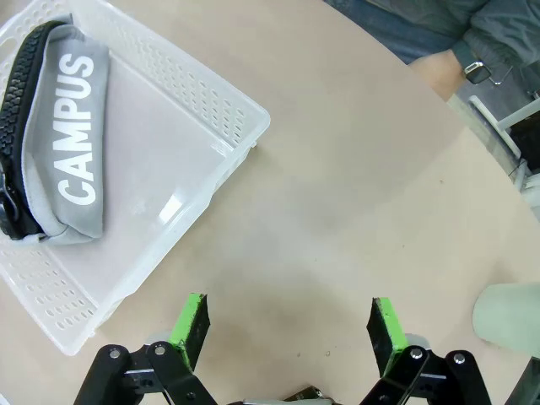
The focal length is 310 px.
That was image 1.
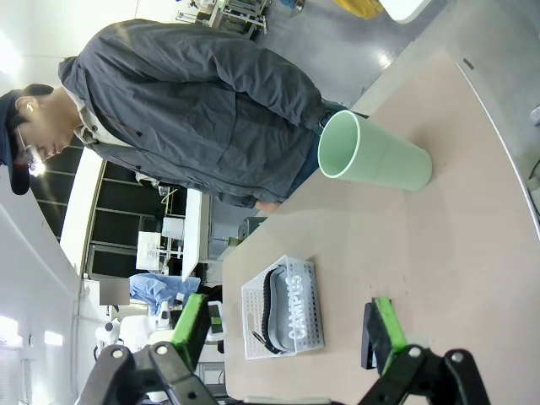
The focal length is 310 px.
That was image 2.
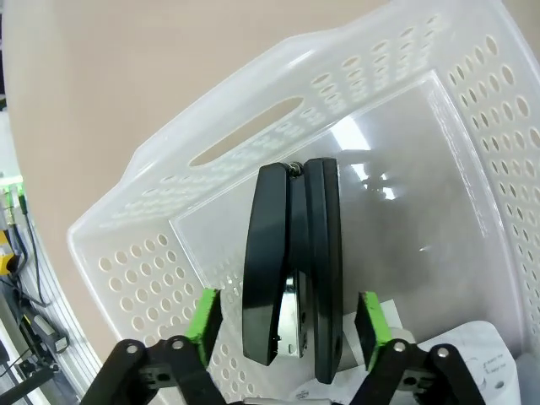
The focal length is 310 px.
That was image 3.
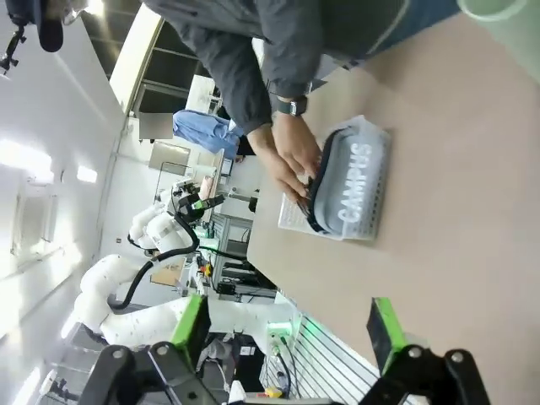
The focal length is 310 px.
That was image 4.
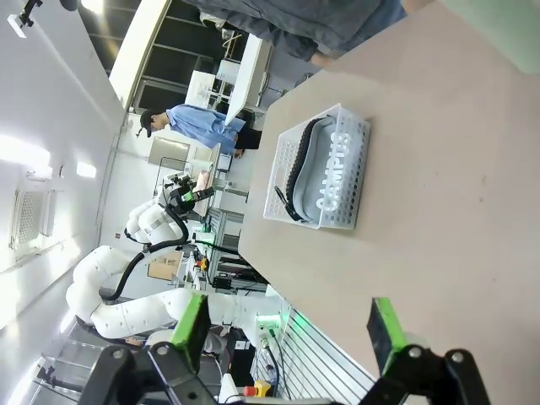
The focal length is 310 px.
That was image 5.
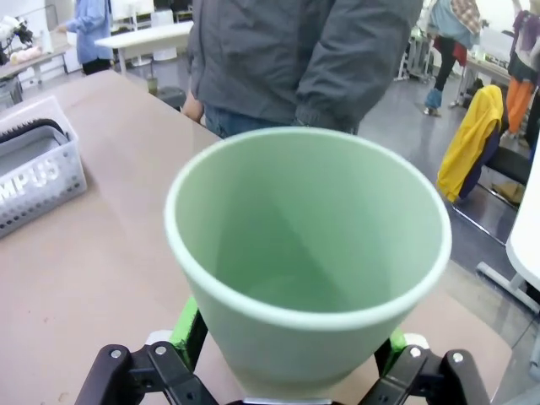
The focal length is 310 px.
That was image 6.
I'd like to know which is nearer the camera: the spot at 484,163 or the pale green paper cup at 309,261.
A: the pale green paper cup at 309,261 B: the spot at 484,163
A
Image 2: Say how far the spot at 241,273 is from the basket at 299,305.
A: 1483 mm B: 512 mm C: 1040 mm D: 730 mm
B
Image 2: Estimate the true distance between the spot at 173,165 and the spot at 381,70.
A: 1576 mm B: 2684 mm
A
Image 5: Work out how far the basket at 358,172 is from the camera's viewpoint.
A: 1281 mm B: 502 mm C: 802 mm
B
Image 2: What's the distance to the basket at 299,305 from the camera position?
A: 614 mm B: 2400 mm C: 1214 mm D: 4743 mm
A
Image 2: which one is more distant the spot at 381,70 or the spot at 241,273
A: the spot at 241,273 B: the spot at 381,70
B
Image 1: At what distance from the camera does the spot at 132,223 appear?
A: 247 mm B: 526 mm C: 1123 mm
A
